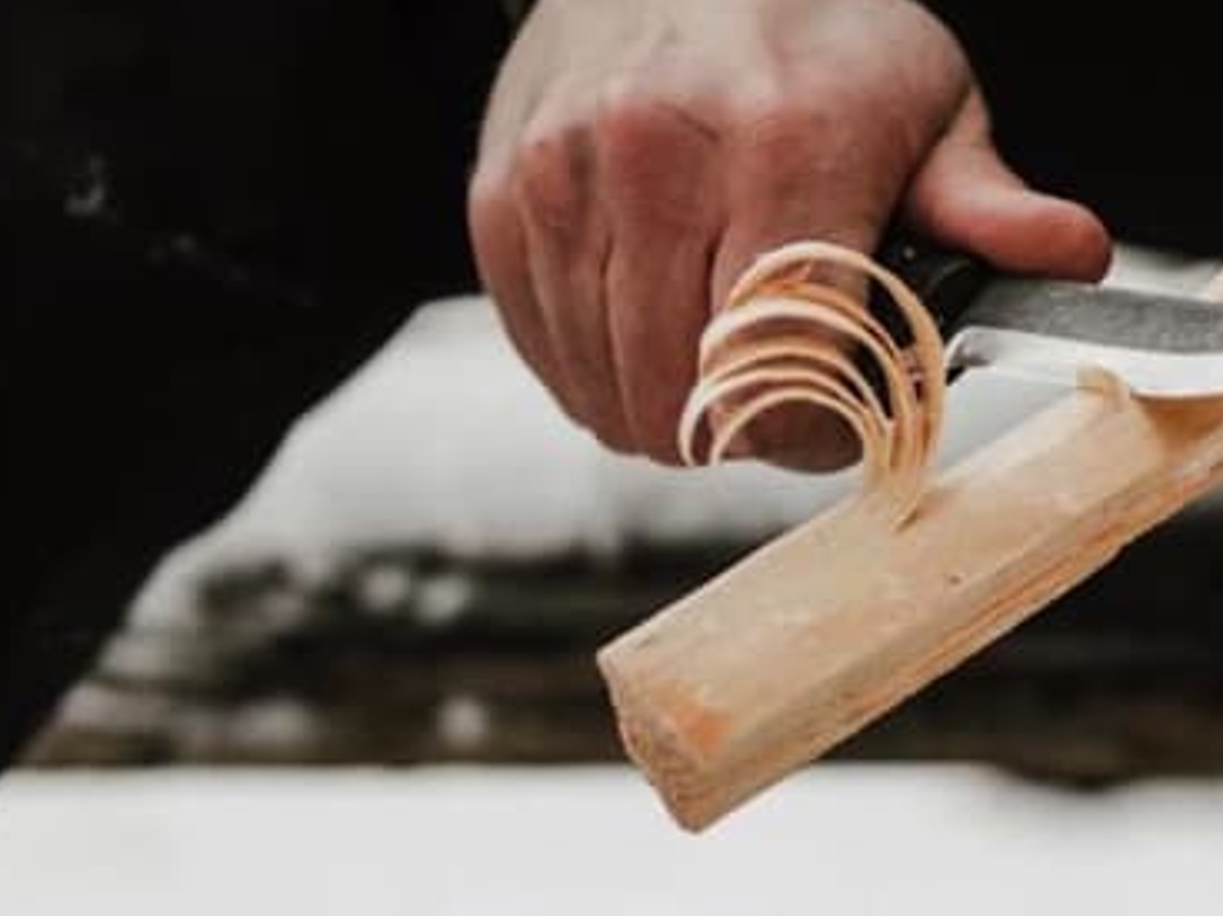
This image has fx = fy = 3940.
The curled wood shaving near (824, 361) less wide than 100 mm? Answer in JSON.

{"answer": true}

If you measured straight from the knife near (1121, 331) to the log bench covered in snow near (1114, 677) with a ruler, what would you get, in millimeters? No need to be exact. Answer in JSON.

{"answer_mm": 460}

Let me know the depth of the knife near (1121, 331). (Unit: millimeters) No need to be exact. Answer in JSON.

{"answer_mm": 811}

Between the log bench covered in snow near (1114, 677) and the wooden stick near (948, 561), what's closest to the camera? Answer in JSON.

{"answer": "wooden stick"}

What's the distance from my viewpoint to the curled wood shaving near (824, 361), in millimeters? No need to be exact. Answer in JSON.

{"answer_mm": 827}

